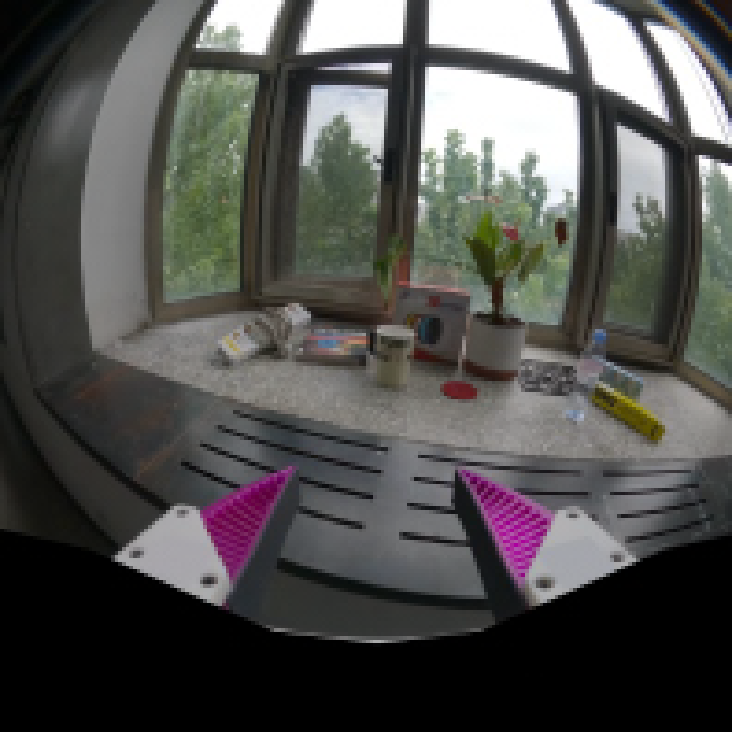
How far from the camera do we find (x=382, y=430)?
0.606 m

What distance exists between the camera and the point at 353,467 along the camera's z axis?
0.517 metres

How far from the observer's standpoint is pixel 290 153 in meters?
1.081

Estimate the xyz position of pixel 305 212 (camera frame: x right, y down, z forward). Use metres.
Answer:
(-0.248, -0.608, 1.172)

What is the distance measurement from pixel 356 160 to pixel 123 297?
3.318 feet

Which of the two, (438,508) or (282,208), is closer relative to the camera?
(438,508)

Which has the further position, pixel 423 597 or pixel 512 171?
pixel 512 171

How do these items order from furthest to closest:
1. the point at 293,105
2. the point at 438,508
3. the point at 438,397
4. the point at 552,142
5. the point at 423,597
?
the point at 293,105
the point at 552,142
the point at 438,397
the point at 438,508
the point at 423,597

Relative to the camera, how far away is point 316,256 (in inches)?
48.64

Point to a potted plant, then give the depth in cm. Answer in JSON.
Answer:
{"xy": [497, 323], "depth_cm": 83.8}

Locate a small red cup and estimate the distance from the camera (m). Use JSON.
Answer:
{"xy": [460, 386], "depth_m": 0.787}

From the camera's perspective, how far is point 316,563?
1.096ft

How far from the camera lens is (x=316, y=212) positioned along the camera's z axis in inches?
45.85

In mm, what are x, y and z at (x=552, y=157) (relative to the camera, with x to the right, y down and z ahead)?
(702, -783, 871)

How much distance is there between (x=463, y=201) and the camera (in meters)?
1.037

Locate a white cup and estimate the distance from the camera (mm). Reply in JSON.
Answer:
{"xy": [393, 353], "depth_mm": 724}

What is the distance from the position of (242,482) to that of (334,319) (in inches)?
35.11

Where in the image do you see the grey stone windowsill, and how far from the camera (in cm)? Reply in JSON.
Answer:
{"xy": [223, 382], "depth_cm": 72.9}

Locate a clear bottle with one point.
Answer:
(593,356)

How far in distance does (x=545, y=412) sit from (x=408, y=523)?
472 mm

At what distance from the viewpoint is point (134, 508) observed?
0.369 metres

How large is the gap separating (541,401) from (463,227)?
70.0 centimetres
